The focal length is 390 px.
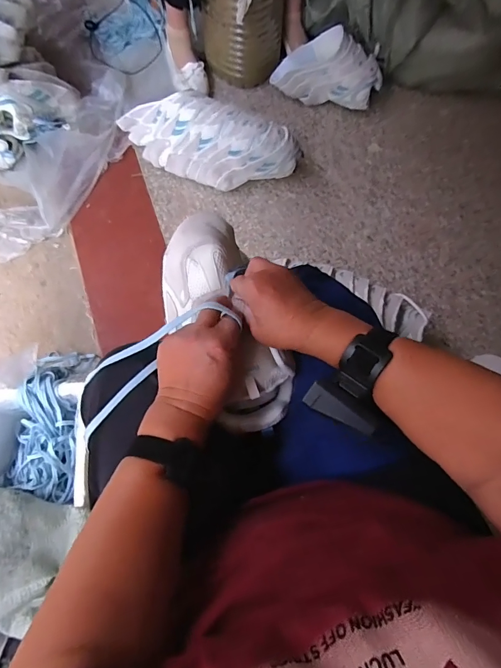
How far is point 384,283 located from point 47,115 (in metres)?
0.936

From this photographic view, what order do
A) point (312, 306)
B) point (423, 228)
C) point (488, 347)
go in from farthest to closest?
point (423, 228), point (488, 347), point (312, 306)

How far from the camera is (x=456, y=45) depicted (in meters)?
1.025

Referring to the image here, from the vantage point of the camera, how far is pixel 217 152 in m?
0.922

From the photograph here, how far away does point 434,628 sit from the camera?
0.184m

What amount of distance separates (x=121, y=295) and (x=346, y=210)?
0.606m

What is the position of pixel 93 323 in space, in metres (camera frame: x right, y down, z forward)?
(-0.372, -0.024, 0.920)

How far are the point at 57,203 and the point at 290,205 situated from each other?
583 millimetres

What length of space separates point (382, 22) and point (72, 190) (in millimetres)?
946

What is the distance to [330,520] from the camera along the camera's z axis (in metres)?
0.322

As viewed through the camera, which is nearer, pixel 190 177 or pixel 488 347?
pixel 488 347

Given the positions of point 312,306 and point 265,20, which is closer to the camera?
point 312,306

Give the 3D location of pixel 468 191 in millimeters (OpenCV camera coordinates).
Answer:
(564, -367, 1019)

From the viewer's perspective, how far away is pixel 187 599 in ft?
0.969

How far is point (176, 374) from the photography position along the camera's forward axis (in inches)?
14.39

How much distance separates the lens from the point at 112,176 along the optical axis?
3.367ft

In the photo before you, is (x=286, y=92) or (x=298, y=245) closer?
(x=298, y=245)

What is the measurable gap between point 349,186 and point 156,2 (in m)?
0.760

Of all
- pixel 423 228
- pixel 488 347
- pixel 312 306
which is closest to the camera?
pixel 312 306

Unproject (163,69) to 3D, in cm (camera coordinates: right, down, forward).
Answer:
(-24.3, -73.8, 110.5)

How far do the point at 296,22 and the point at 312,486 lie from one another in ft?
4.097

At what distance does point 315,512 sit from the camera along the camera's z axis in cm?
33.5

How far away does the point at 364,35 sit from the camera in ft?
3.595
